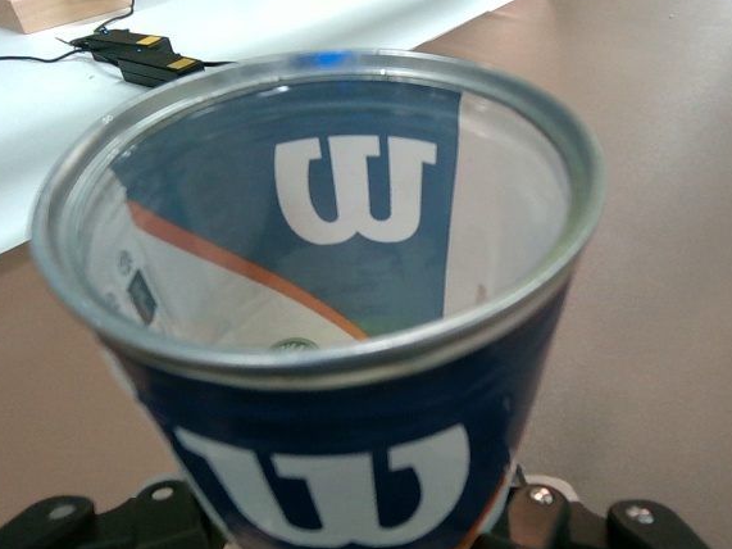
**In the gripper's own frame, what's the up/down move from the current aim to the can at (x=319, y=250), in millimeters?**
70 up

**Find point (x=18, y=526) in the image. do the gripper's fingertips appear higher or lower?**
higher

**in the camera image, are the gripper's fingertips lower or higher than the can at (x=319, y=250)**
lower

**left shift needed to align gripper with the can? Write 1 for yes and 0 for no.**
1

